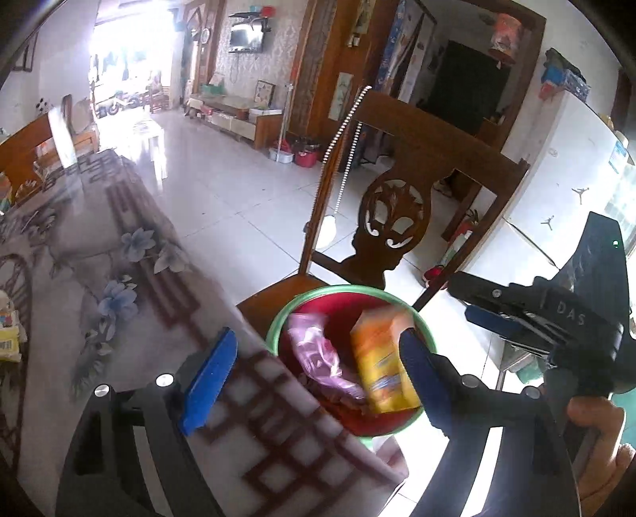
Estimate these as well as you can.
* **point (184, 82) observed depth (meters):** 3.0
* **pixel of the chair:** (402, 207)
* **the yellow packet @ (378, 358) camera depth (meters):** 0.3
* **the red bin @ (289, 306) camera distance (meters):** 0.3
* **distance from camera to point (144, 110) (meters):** 3.0
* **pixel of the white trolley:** Can't see any white trolley.
